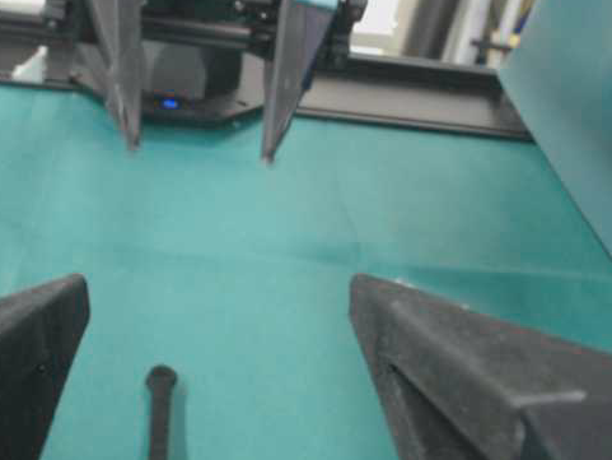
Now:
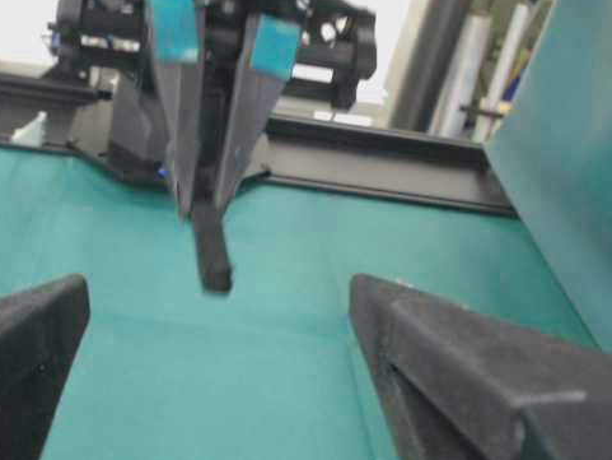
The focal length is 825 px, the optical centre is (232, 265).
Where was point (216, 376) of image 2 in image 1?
[228, 306]
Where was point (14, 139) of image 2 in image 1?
[15, 76]
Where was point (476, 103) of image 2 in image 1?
[487, 38]
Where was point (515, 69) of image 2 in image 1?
[527, 2]
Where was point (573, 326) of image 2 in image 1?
[591, 250]
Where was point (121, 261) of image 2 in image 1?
[128, 195]
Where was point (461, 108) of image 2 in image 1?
[472, 43]
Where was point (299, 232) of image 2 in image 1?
[309, 162]
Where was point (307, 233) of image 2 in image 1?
[317, 163]
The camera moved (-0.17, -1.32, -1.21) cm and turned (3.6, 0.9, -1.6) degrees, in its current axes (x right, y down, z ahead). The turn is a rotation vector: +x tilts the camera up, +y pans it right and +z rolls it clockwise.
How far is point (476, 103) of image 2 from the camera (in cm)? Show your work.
In image 1: (487, 38)
Lens distortion: small
Without the rotation = (487, 38) rotated by (-3.6, -0.9, 1.6) degrees = (475, 101)
Parallax in y = 101 - 103 = -2 px, too small to triangulate
Depth ~ 343.4 cm
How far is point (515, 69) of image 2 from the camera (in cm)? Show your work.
In image 1: (527, 2)
Lens distortion: small
Without the rotation = (527, 2) rotated by (-3.6, -0.9, 1.6) degrees = (514, 67)
Parallax in y = 67 - 69 = -2 px, too small to triangulate
Depth ~ 317.8 cm
